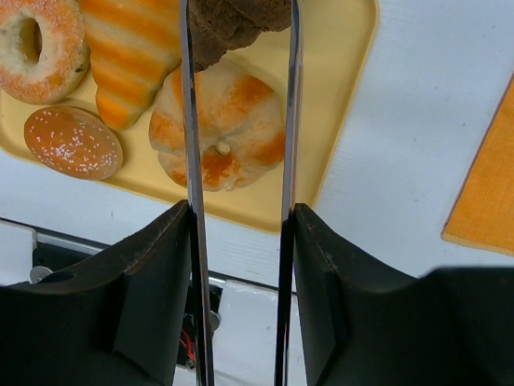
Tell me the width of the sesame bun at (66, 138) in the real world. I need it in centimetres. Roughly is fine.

about 5 cm

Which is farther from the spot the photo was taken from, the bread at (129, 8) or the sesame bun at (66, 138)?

the sesame bun

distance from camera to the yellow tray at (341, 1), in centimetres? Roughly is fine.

about 27 cm

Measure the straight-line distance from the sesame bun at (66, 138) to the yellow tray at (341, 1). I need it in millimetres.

about 237 mm

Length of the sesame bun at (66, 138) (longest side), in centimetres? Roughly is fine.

about 8 cm

